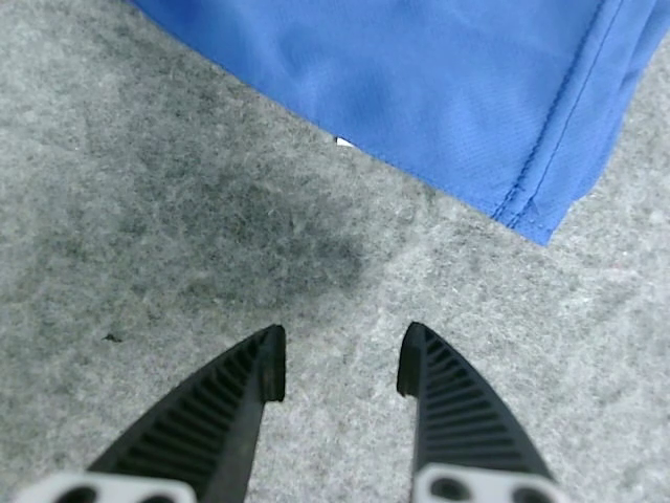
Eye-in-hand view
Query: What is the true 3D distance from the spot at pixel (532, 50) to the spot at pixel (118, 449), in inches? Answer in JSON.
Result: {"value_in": 6.5}
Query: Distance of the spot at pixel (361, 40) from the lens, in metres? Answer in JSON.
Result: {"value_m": 0.158}
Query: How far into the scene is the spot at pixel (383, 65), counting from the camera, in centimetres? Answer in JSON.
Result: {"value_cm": 15.7}
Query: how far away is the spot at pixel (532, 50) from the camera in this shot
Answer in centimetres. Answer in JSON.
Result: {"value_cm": 16.0}
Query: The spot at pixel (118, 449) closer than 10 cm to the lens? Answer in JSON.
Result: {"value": true}
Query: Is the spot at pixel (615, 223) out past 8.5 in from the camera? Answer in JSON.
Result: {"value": false}
